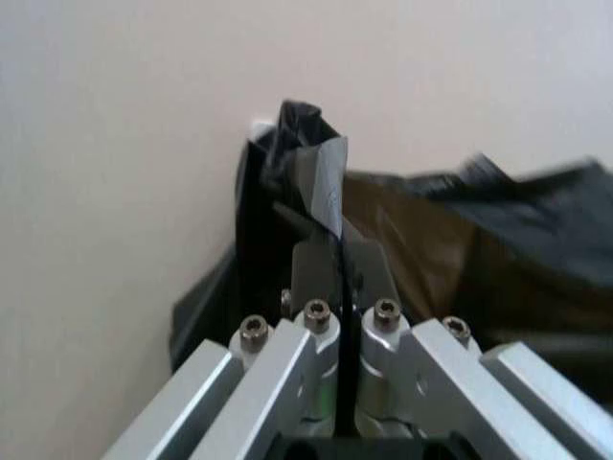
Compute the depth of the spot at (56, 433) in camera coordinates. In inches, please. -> roughly 12.4 inches
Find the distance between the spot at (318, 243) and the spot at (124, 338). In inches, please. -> roughly 12.4 inches
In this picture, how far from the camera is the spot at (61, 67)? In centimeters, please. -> roughly 31.5 centimeters
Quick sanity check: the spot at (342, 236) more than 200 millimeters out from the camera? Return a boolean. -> false
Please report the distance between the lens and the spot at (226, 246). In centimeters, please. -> roughly 40.1 centimeters
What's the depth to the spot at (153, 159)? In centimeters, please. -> roughly 35.7 centimeters
